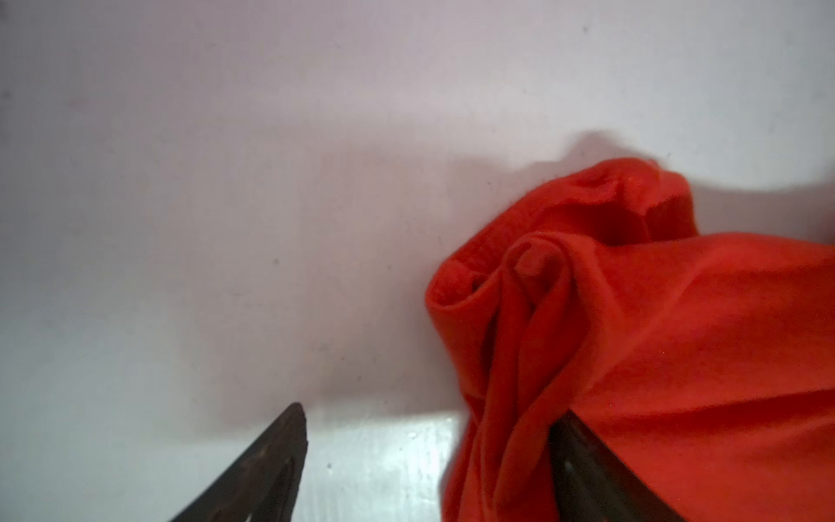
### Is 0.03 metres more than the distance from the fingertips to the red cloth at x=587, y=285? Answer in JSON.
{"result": false}

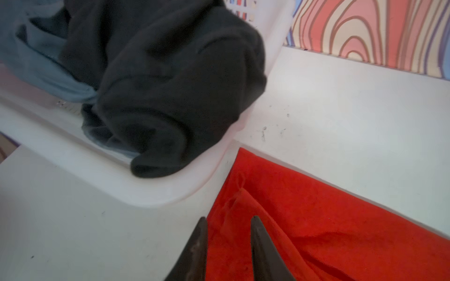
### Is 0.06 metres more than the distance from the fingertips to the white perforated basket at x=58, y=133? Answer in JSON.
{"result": false}

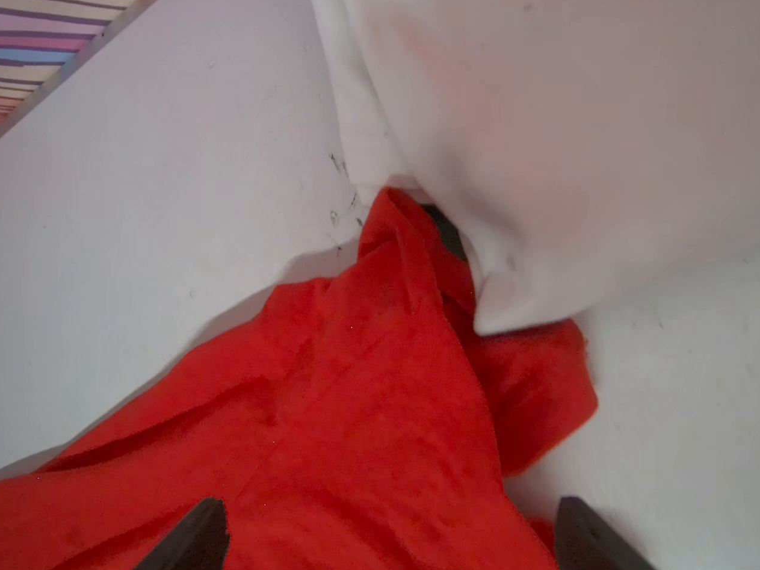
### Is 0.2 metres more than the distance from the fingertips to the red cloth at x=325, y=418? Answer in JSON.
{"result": true}

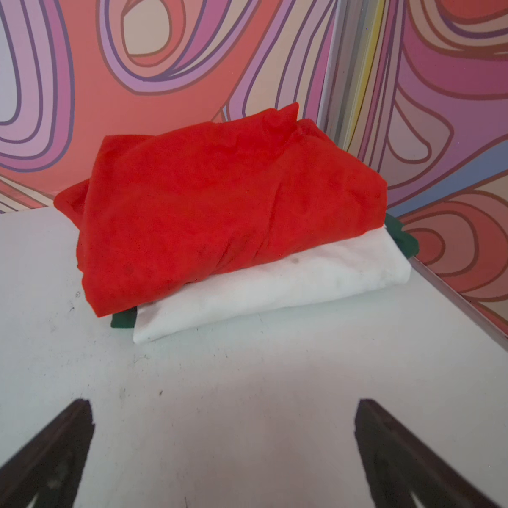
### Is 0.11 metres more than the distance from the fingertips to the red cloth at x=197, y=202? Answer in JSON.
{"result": false}

